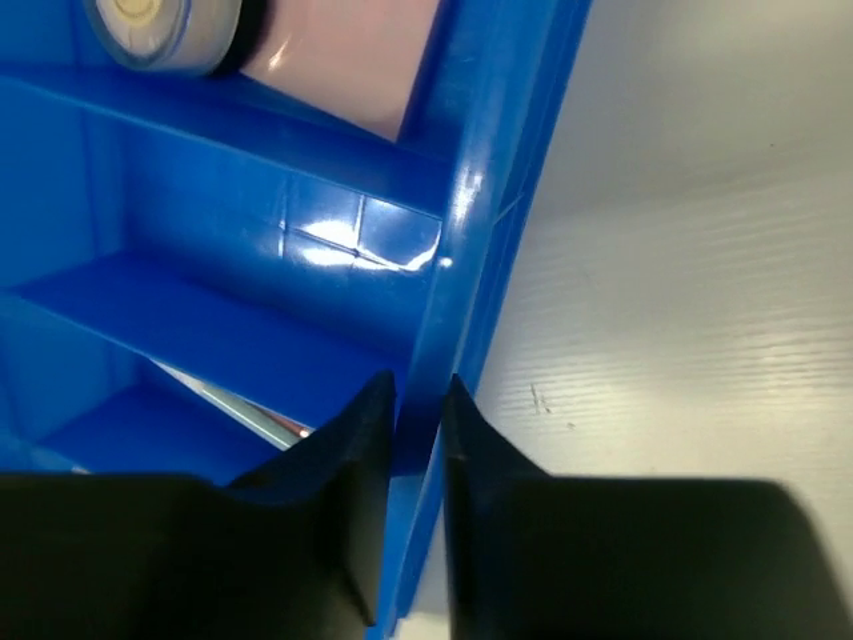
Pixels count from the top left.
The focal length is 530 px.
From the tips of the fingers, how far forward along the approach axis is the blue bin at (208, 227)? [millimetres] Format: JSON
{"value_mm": 92}
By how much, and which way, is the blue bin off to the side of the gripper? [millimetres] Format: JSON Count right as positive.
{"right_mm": -94}
